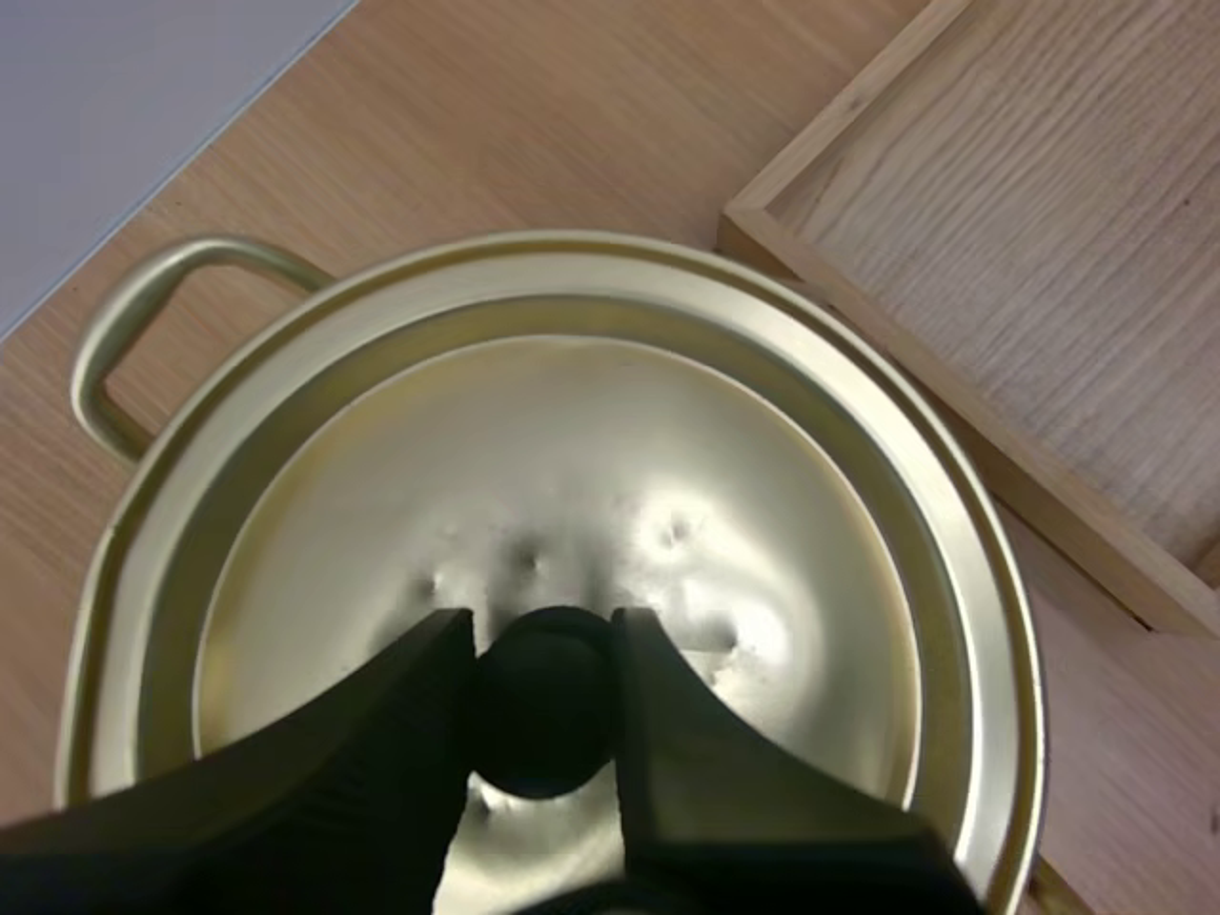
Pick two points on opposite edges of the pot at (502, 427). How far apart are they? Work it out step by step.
Real span ≈ 16.6 cm
Edges: (126, 495), (1022, 597)
Span in the image = √((1022 − 126)² + (597 − 495)²) = 902 px
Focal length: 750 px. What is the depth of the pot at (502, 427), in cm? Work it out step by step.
Depth = focal length × real span / span in the image = 750 × 16.6 / 902 = 13.8 cm
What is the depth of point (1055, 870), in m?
0.190
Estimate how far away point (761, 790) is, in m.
0.065
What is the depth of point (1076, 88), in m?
0.212
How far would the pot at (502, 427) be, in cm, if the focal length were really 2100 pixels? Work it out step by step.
Depth = focal length × real span / span in the image = 2100 × 16.6 / 902 = 38.6 cm
